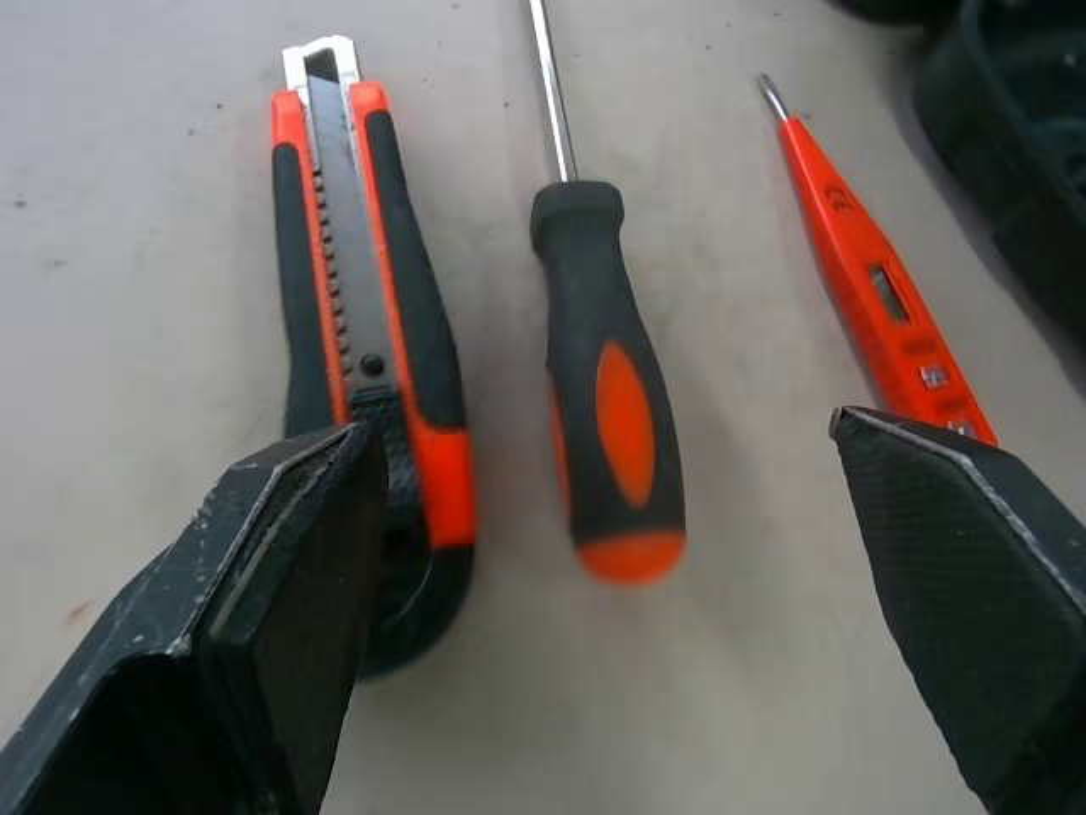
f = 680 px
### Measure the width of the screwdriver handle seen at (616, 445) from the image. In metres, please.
approximately 0.023 m

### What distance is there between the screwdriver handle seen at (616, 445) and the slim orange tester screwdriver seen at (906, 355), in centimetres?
approximately 7.9 cm

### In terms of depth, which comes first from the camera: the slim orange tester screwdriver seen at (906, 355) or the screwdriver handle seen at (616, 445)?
the screwdriver handle

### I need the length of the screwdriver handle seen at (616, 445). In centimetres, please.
approximately 9.3 cm

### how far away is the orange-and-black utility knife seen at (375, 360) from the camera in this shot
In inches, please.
approximately 5.4 in

